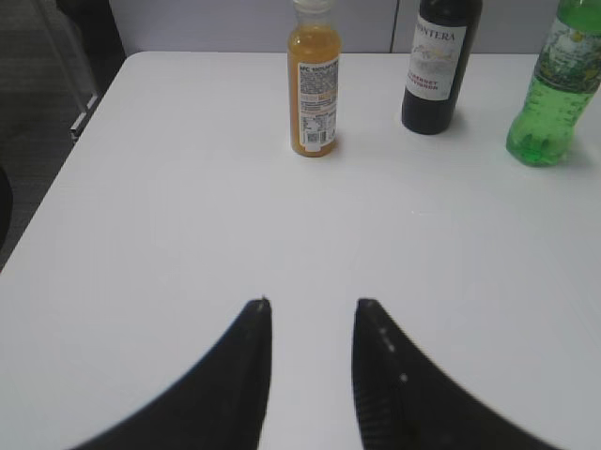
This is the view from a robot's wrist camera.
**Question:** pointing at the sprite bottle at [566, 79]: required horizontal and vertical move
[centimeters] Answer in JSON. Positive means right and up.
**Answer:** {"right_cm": 22.6, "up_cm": 3.9}

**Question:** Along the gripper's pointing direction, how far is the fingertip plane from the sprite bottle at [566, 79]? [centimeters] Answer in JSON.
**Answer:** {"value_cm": 32.2}

